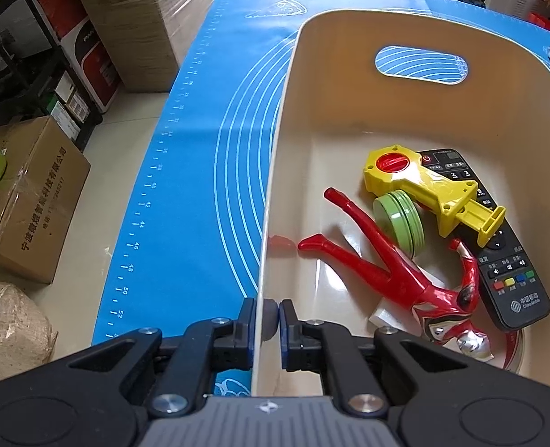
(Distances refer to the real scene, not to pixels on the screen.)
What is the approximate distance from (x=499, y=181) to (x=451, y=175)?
0.233 ft

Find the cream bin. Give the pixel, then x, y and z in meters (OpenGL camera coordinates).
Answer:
(492, 82), at (0.185, 0.120, -0.220)

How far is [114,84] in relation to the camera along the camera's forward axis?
1001mm

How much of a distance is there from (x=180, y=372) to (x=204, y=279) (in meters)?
0.181

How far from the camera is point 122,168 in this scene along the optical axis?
0.881m

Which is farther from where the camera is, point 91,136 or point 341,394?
point 91,136

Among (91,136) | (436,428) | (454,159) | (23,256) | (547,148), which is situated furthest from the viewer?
(91,136)

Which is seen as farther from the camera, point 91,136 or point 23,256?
point 91,136

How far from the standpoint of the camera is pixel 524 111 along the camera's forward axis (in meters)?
0.210

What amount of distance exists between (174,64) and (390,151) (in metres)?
0.876

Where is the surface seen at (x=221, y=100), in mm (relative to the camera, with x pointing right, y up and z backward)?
(-55, 128, -329)

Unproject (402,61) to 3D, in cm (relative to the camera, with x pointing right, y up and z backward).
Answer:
(15.1, 19.1, -34.2)

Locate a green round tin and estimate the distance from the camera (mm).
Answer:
(398, 222), 201 mm

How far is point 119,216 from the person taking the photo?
2.655ft

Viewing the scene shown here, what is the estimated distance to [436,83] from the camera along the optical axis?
24.2cm

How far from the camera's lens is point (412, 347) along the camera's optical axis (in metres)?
0.079

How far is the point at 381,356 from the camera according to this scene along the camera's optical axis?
0.081 metres

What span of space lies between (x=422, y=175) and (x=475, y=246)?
0.064 meters

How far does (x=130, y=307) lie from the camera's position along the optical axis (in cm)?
24.0

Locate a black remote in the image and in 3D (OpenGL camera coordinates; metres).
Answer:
[501, 265], at (0.150, -0.027, -0.183)

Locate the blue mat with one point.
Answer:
[189, 184]

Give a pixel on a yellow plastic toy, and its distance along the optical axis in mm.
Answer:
(430,189), 211 mm
